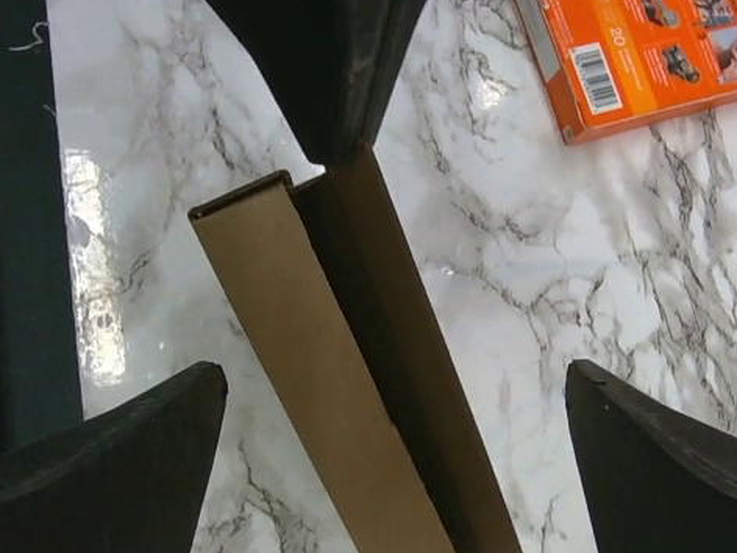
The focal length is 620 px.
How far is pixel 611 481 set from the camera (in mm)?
110

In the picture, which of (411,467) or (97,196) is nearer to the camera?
(411,467)

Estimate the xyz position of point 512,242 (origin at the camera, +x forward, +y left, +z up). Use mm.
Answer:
(301, -72, 17)

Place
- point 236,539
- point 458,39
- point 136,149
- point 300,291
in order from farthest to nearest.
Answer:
point 458,39, point 136,149, point 236,539, point 300,291

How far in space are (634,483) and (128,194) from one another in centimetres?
24.4

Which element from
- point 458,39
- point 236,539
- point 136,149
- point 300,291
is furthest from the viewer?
point 458,39

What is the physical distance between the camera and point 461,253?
296 millimetres

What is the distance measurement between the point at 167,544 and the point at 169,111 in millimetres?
217

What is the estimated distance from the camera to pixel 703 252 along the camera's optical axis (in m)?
0.317

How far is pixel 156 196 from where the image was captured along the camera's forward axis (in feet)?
0.918

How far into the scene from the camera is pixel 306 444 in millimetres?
159

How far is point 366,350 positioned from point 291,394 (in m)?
0.023

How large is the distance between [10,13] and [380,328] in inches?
9.58

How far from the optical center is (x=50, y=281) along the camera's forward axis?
10.56 inches

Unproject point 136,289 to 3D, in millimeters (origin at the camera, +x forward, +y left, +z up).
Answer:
(271, 99, -6)

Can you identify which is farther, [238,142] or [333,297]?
[238,142]

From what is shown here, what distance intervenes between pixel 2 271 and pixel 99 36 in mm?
113

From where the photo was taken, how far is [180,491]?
12.5 centimetres

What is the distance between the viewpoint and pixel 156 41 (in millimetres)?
293

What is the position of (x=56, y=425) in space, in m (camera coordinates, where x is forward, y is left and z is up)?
(0.258, 0.127, -0.061)

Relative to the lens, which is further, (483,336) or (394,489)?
(483,336)

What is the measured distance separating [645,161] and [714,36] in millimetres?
74

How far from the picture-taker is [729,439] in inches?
3.52
